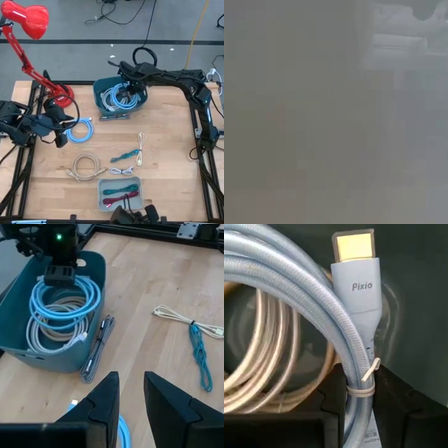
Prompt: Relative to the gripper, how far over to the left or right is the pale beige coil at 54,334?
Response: Probably 13.8 cm left.

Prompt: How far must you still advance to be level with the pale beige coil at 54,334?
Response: 35.2 cm.

